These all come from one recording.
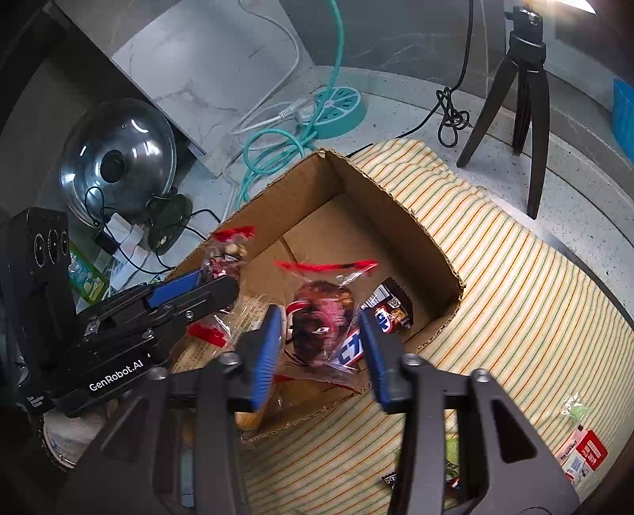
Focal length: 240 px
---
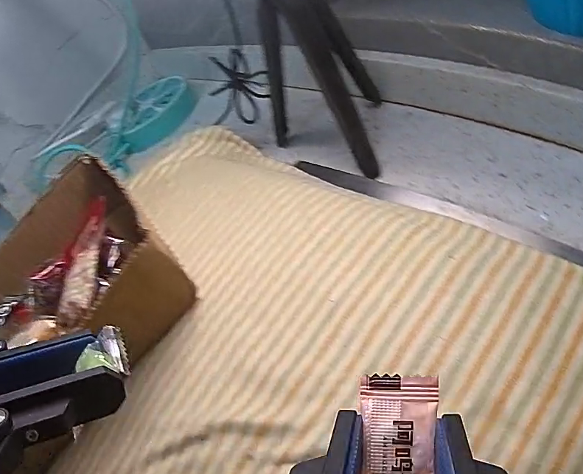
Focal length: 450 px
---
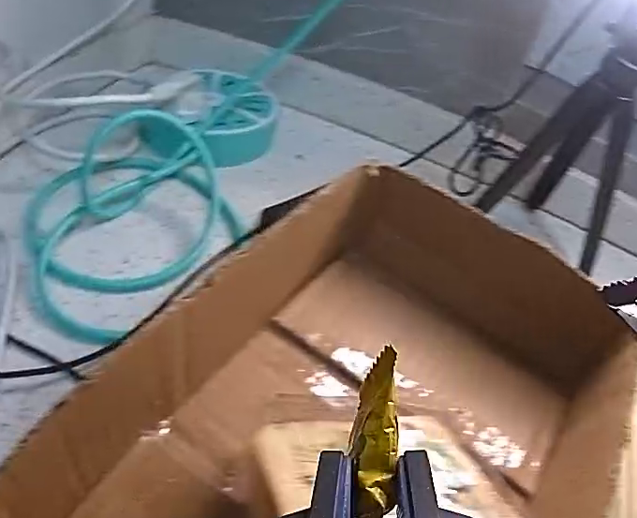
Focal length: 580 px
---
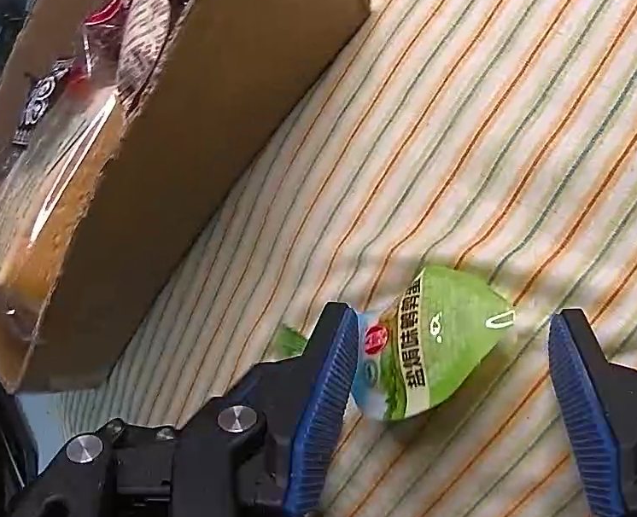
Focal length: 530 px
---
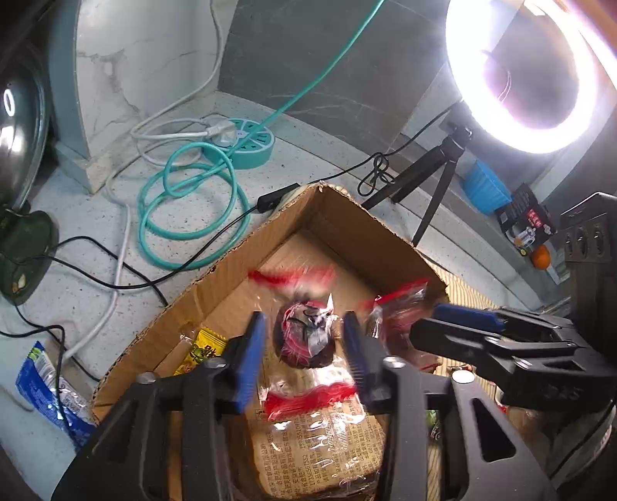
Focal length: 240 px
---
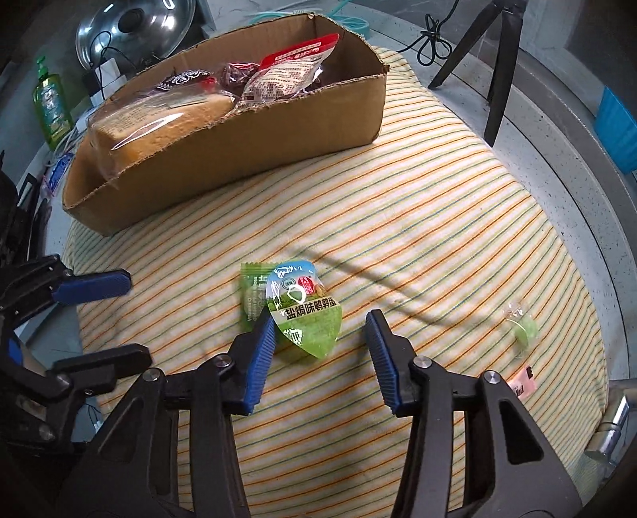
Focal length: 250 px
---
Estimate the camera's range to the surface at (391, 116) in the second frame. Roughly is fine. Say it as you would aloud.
thirty-nine centimetres
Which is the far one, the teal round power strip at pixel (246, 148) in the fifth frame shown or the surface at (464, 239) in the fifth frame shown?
the surface at (464, 239) in the fifth frame shown
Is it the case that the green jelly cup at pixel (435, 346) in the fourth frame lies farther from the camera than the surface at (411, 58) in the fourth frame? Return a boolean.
false
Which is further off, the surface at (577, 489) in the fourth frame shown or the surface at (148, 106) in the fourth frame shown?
the surface at (148, 106) in the fourth frame shown
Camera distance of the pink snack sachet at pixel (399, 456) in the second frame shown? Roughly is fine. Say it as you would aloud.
eleven centimetres
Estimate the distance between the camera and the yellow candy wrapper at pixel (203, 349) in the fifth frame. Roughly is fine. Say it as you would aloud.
fifteen centimetres
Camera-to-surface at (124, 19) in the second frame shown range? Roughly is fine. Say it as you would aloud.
sixty centimetres
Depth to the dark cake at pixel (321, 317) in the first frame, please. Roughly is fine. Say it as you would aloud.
fourteen centimetres
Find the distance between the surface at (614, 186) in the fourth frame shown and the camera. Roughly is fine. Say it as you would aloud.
eleven centimetres
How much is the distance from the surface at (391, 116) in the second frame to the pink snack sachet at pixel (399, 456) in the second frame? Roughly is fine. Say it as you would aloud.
thirty-three centimetres
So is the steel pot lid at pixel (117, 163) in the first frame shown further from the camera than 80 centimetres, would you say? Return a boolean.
false
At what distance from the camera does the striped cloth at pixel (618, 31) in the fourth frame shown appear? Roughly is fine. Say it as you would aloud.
eleven centimetres
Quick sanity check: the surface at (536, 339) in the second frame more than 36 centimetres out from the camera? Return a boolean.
false
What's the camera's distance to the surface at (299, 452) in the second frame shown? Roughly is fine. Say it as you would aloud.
twenty centimetres
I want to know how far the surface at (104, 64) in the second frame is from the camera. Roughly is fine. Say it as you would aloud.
sixty centimetres
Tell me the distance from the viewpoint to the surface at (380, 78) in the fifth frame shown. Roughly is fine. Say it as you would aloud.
twenty-eight centimetres
